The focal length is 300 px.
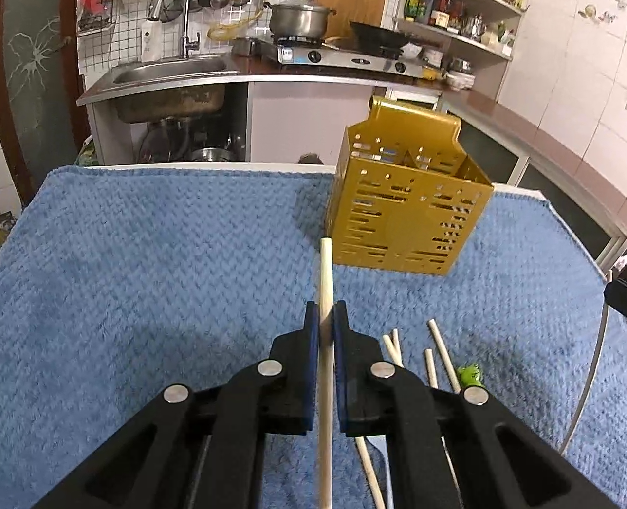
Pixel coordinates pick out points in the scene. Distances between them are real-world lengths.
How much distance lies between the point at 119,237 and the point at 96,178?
0.164m

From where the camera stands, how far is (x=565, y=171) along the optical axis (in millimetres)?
768

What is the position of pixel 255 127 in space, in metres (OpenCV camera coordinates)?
(-0.226, -0.486, 1.074)

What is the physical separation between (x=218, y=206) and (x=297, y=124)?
90.4 centimetres

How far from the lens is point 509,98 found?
1.342 metres

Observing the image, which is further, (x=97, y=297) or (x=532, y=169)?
(x=532, y=169)

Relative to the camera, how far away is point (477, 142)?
3.688ft

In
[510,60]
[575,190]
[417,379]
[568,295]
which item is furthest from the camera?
[510,60]

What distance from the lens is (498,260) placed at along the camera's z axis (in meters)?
0.381

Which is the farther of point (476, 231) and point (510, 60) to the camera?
point (510, 60)

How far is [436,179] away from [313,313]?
0.197m

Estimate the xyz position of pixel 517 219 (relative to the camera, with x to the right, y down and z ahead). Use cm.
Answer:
(38.7, -6.1, 47.5)

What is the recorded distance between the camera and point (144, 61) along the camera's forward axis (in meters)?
1.027

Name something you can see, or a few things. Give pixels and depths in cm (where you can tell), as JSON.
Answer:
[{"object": "sink", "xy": [169, 73]}, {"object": "golden slotted utensil holder", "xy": [403, 209], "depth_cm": 27.9}, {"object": "blue towel", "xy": [130, 292], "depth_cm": 26.4}, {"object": "green frog-handled utensil", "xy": [469, 375], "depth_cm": 24.1}, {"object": "pot", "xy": [301, 20], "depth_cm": 92.8}, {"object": "pale wooden chopstick", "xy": [325, 278], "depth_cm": 13.6}]

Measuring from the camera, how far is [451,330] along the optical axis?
0.289 metres

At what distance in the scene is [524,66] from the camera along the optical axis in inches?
45.81

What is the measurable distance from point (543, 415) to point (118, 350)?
16.87 inches

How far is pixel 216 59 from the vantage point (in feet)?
3.457
